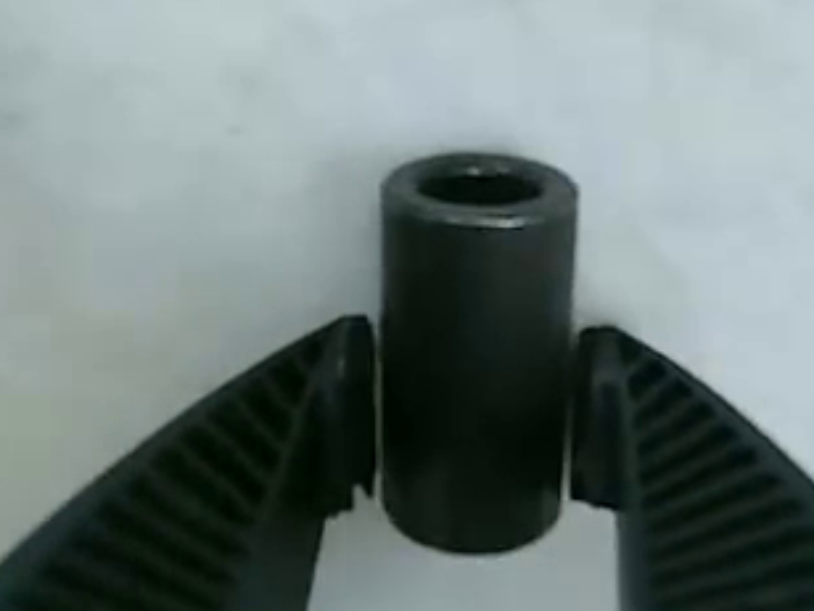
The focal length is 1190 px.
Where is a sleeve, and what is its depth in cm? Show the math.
Pixel: (477, 355)
Edge pixels: (472, 554), (480, 155)
Size in pixels = √((480 - 472)² + (554 - 155)²) = 399 px
Real size ≈ 4.2 cm
Distance from the camera = focal length × real size / size in pixels = 1190 × 4.2 / 399 = 12.5 cm
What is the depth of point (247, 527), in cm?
9.8
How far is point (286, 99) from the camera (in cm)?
13.0
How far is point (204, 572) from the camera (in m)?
0.093
